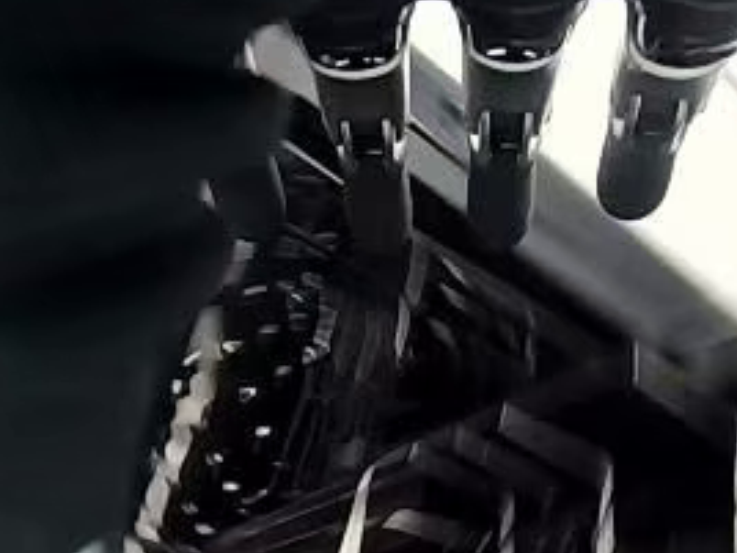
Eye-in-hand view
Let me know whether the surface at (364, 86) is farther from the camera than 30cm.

no

